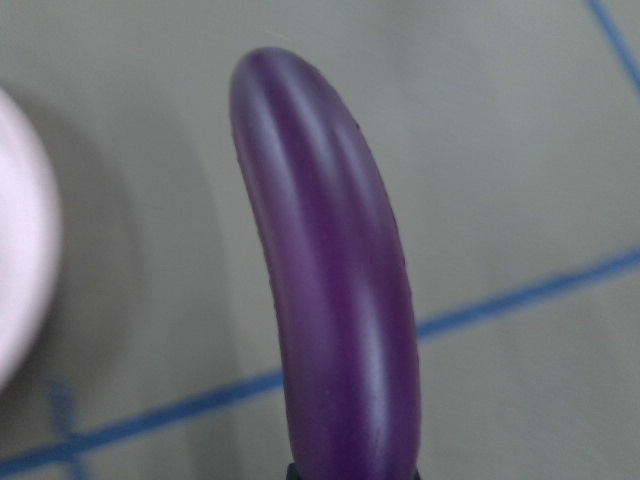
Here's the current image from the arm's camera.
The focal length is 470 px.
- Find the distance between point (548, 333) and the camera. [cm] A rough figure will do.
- 28 cm.
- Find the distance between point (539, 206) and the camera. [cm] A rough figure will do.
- 30 cm.
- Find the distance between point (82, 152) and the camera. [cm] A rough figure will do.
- 29 cm.
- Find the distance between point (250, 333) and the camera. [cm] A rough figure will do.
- 27 cm.
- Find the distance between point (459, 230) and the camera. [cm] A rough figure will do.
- 30 cm.
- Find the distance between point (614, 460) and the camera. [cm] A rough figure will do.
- 27 cm.
